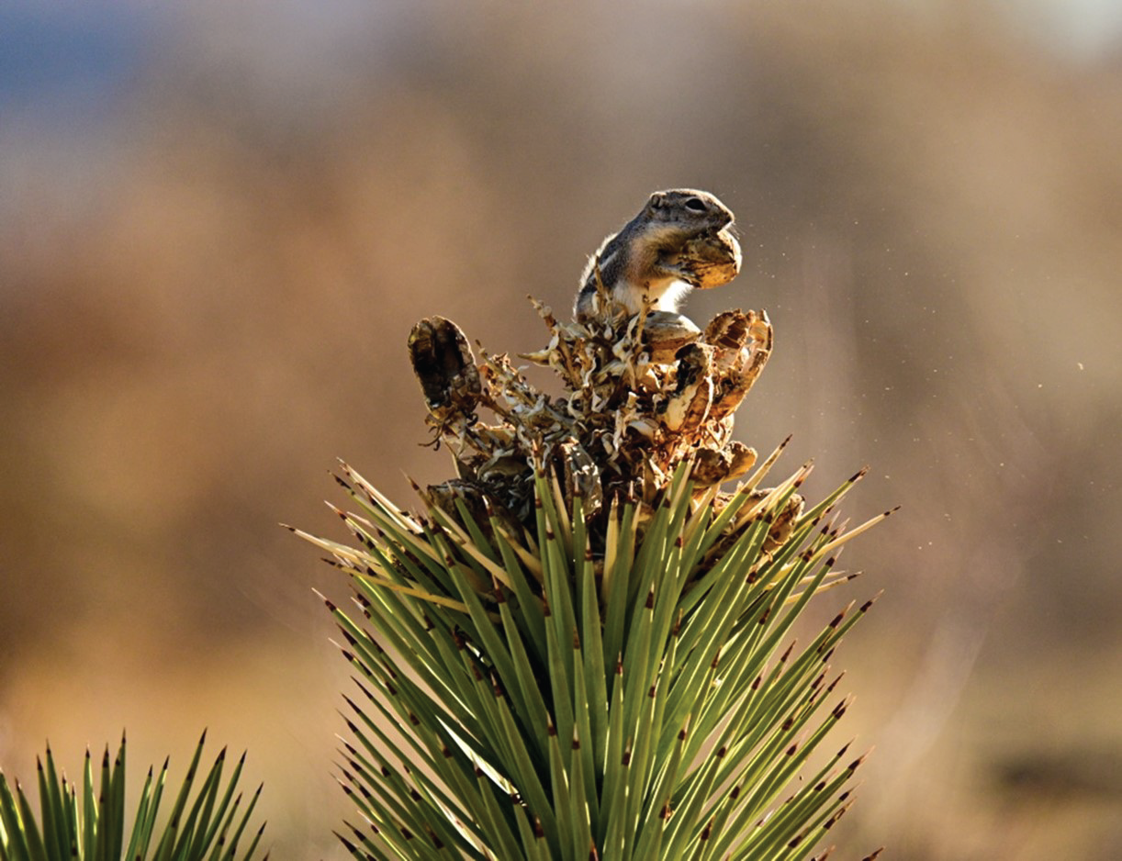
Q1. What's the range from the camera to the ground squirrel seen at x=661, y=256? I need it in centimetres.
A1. 84.7

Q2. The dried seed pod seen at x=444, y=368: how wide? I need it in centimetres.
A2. 2.9

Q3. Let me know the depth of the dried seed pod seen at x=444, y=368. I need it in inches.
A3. 31.7

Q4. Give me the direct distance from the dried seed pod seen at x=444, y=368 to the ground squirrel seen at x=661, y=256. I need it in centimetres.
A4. 12.9

